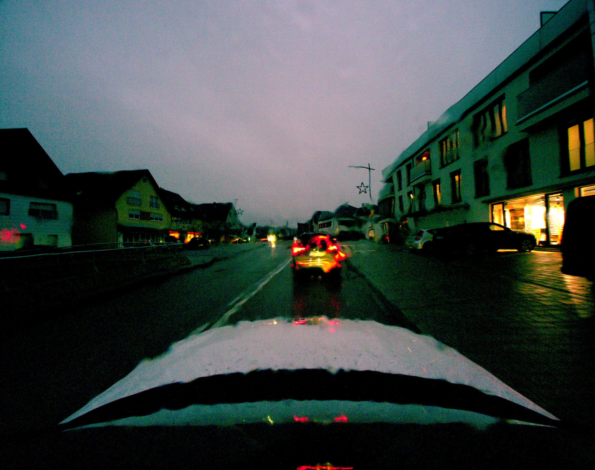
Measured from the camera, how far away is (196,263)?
11.3 m

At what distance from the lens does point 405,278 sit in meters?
7.13

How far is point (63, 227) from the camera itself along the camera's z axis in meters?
24.9

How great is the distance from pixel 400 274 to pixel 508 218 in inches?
442

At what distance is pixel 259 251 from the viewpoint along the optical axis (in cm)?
2029

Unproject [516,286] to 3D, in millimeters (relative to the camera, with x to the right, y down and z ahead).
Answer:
(5064, 1244, 5258)

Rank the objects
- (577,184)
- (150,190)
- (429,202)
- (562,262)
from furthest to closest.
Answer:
1. (150,190)
2. (429,202)
3. (577,184)
4. (562,262)

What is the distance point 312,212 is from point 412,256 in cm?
730

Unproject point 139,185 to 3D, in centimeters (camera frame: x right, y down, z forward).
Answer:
(-2502, -729, 3432)

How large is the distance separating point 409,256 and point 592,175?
24.5 feet

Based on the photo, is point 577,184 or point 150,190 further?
point 150,190

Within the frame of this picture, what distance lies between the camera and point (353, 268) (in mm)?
9982

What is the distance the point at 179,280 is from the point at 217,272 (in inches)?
61.1

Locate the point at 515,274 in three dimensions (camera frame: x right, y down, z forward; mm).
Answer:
(5971, 1131, 6214)

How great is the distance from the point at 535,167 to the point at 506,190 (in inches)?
73.6

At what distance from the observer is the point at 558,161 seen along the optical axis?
10.1 meters

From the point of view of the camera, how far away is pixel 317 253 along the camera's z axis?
7754 millimetres

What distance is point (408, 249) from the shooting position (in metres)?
14.0

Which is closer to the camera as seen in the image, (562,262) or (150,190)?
(562,262)

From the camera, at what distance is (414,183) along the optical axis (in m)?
22.5

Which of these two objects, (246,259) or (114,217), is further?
(114,217)

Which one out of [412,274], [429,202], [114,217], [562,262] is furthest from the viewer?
[114,217]

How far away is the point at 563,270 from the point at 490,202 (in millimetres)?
11236
